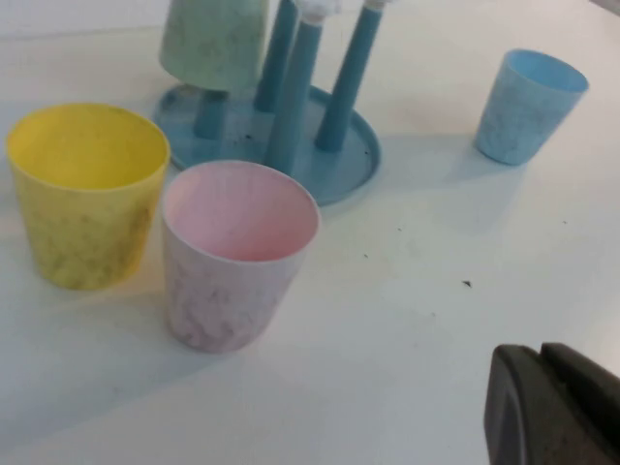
(1) Quick one: depth of the cup stand at 334,160 in centimetres? Leave out the unit.
Solution: 49
(2) Quick one: depth of point 118,134 in centimetres? Leave out the unit.
Solution: 34
(3) Quick one: depth of point 509,142 in centimetres? Leave out the unit.
Solution: 54
(4) Quick one: depth of the yellow cup at 84,193 in centimetres? Leave out the unit.
Solution: 28
